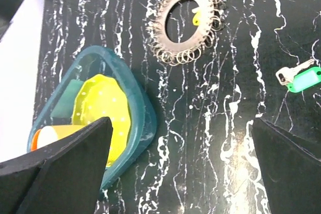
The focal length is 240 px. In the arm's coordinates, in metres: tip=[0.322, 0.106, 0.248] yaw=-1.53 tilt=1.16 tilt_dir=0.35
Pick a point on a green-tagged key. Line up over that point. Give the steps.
Green-tagged key: at (306, 80)
Spot straight below the gripper: (280, 129)
Offset right in the picture ~ 0.040 m
Offset up in the picture ~ 0.064 m
Picture right, in the arm's axes = (cos(yaw), sin(yaw)) = (cos(-1.53), sin(-1.53)) = (0.041, -0.999)
Picture up, in the arm's axes = (-sin(yaw), cos(yaw)) = (0.999, 0.041)
Move = offset right * picture right + offset up * picture up = 0.040 * (0.041, -0.999) + 0.064 * (0.999, 0.041) = (0.066, -0.037) m
New position = tip + move = (0.322, 0.106) + (0.066, -0.037) = (0.388, 0.069) m
Distance to move = sqrt(0.066**2 + (-0.037)**2) = 0.076 m
Lined up to begin with (within 0.02 m)? 0.076 >= 0.02, so no
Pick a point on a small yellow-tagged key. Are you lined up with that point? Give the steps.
Small yellow-tagged key: at (195, 18)
Spot straight below the gripper: (280, 129)
Offset right in the picture ~ -0.131 m
Offset up in the picture ~ 0.202 m
Picture right, in the arm's axes = (cos(yaw), sin(yaw)) = (cos(-1.53), sin(-1.53)) = (0.041, -0.999)
Picture up, in the arm's axes = (-sin(yaw), cos(yaw)) = (0.999, 0.041)
Move = offset right * picture right + offset up * picture up = -0.131 * (0.041, -0.999) + 0.202 * (0.999, 0.041) = (0.196, 0.139) m
New position = tip + move = (0.322, 0.106) + (0.196, 0.139) = (0.518, 0.245) m
Distance to move = sqrt(0.196**2 + 0.139**2) = 0.240 m
Lined up (within 0.02 m)? 0.240 >= 0.02, so no
